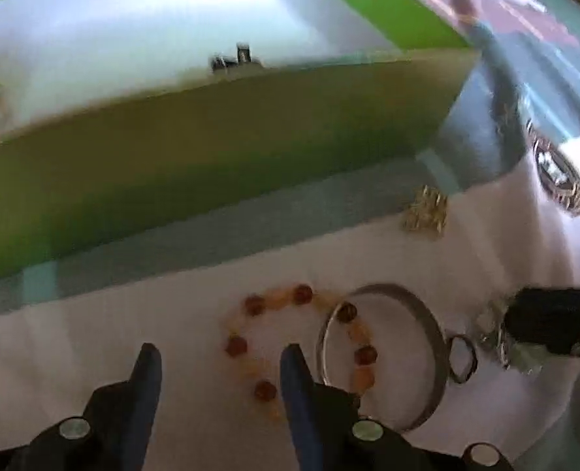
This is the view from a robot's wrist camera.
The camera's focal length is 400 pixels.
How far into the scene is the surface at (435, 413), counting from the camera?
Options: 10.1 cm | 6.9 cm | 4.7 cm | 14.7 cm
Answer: 14.7 cm
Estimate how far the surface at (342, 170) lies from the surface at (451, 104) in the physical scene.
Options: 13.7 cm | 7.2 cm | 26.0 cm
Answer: 7.2 cm
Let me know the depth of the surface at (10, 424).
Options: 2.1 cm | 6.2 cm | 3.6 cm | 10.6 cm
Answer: 10.6 cm
